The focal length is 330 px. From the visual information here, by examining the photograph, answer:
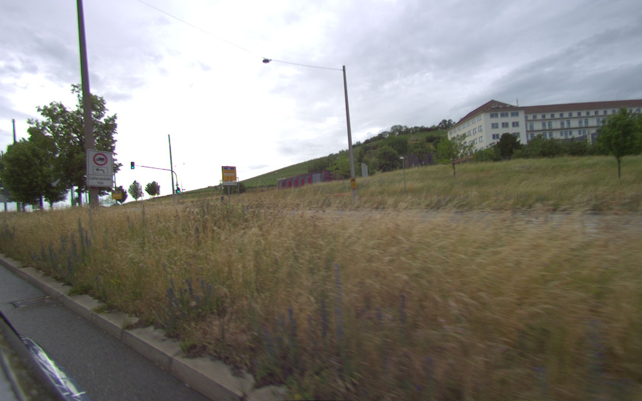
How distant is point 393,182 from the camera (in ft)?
129

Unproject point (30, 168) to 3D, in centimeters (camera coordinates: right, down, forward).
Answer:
(-2645, -279, 3096)

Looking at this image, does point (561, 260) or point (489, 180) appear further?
point (489, 180)

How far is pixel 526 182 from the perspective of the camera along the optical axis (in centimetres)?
2968

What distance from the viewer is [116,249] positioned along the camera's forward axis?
761 centimetres

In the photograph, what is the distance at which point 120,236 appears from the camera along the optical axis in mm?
7629

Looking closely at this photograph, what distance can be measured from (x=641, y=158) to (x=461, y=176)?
54.3ft

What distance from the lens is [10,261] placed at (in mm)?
8338

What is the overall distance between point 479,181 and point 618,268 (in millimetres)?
33559

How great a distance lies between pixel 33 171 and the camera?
1223 inches

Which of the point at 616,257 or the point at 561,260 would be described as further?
the point at 561,260

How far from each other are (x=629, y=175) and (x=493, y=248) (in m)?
30.0

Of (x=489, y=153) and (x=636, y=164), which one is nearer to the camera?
(x=636, y=164)

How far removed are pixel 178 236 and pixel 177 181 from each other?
159 feet

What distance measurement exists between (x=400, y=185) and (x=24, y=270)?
106 ft

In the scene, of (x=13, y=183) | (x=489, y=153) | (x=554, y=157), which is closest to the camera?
(x=13, y=183)

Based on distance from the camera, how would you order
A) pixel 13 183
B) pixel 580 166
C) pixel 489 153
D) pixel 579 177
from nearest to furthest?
pixel 579 177
pixel 13 183
pixel 580 166
pixel 489 153

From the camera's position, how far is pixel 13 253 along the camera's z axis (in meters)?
9.12

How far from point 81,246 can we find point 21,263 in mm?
2201

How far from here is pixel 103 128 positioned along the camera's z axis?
21.8 m

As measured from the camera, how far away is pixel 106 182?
597 inches

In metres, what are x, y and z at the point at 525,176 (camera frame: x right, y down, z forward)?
(19.51, -2.10, 31.10)

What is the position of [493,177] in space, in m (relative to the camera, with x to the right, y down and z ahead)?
(18.46, -2.22, 34.67)
